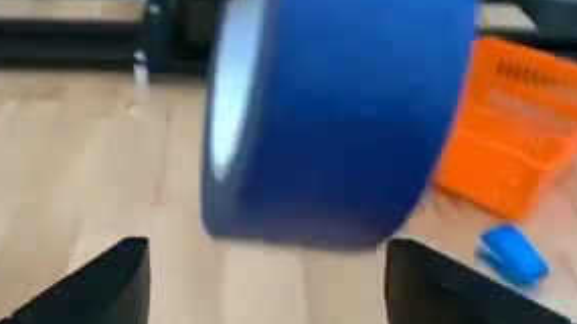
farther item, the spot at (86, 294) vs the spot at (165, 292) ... the spot at (165, 292)
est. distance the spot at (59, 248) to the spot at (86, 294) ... 34 centimetres
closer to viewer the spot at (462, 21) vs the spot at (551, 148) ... the spot at (462, 21)
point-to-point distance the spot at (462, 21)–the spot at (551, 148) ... 47 centimetres
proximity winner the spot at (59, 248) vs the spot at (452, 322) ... the spot at (452, 322)
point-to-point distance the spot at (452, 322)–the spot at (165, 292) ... 31 centimetres
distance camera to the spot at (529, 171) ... 42 centimetres
